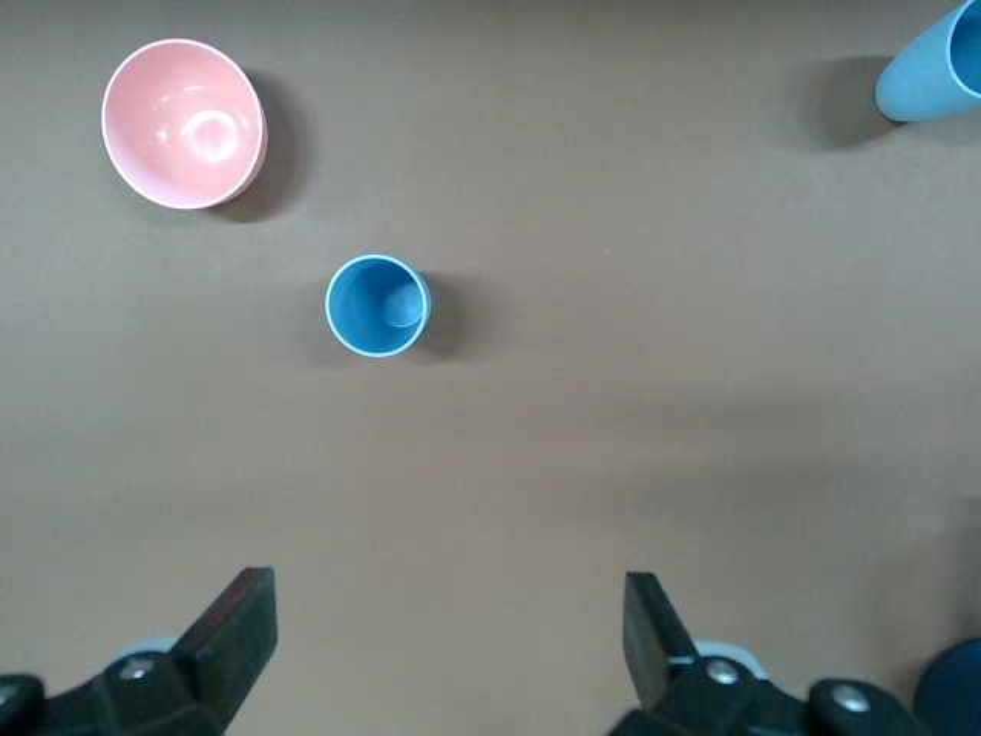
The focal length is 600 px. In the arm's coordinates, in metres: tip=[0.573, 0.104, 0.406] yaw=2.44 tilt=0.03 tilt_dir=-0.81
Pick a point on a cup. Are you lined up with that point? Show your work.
Cup: pixel (376, 302)
Going straight down, the gripper lands at: (493, 384)
Offset right in the picture ≈ -0.109 m
Offset up in the picture ≈ 0.079 m
Picture right, in the arm's axes = (cos(yaw), sin(yaw)) = (cos(2.44), sin(2.44)) = (-0.764, 0.645)
Picture up, in the arm's axes = (-sin(yaw), cos(yaw)) = (-0.645, -0.764)
Move = offset right × picture right + offset up × picture up = -0.109 × (-0.764, 0.645) + 0.079 × (-0.645, -0.764) = (0.032, -0.131) m
Target = tip + move = (0.573, 0.104) + (0.032, -0.131) = (0.605, -0.027) m
Distance to move = √(0.032² + (-0.131)²) = 0.135 m
Lined up (within 0.02 m)? 0.135 ≥ 0.02, so no
